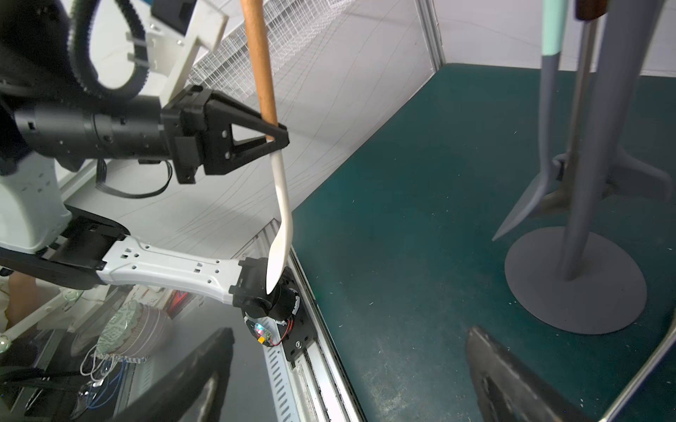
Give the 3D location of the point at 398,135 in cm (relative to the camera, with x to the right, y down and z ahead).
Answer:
(15.2, -19.2, 69.8)

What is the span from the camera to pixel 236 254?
754 mm

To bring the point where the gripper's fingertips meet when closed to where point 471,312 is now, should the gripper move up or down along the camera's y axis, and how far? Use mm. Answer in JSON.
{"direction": "down", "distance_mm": 98}

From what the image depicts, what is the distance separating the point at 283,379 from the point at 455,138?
23.88 inches

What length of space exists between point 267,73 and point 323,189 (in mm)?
513

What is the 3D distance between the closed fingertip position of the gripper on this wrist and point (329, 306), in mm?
411

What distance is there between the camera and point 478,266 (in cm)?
38.7

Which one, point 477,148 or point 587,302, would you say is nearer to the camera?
point 587,302

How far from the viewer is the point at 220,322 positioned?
608 millimetres

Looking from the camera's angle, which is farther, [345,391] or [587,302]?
[345,391]

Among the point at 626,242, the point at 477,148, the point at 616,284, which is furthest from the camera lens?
the point at 477,148

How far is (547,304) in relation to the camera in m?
0.315

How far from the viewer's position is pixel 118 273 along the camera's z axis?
0.342 meters

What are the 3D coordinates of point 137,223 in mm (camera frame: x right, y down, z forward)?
(-522, 41, 591)

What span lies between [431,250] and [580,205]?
24.6 centimetres

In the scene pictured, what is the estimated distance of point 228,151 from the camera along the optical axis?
23.1 centimetres

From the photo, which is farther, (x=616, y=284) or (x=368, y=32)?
(x=368, y=32)

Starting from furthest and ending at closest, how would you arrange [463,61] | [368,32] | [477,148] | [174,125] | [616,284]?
[463,61] → [368,32] → [477,148] → [616,284] → [174,125]

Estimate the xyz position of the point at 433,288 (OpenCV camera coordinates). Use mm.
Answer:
(147, 130, 401)

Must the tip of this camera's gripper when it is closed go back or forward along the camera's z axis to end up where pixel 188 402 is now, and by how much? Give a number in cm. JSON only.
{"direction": "back", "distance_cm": 2.2}

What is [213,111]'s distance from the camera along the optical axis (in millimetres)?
214

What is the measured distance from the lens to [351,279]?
0.491m

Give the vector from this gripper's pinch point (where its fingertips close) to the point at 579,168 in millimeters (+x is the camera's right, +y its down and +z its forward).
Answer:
(189, -79, 98)

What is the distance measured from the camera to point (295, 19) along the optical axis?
54.0 cm

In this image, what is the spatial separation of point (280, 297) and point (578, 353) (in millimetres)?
441

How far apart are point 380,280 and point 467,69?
2.160ft

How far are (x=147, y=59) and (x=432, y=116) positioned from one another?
2.094 feet
